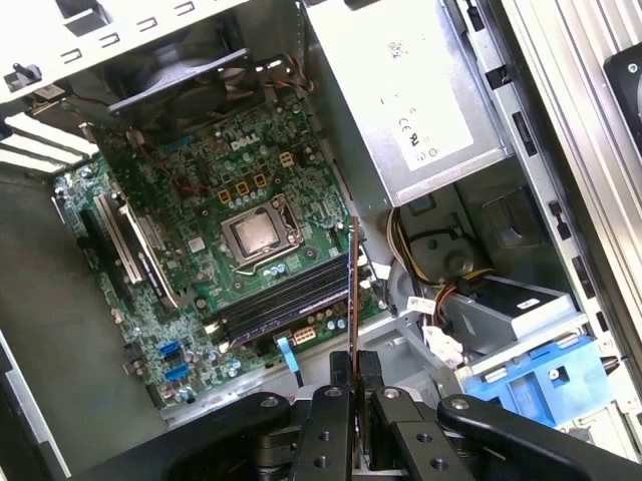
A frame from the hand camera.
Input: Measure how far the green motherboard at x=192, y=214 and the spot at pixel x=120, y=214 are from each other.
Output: 7.6 centimeters
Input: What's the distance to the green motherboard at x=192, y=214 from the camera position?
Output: 37.4 centimeters
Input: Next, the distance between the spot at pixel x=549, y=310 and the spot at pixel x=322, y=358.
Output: 22.2 centimeters
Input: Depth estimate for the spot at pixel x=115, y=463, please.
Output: 8.0 centimeters
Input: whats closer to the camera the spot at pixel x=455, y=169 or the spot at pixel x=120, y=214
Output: The spot at pixel x=455, y=169
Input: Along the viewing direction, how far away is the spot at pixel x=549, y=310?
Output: 24.2 centimeters
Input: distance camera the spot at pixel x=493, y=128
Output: 23.8 centimeters
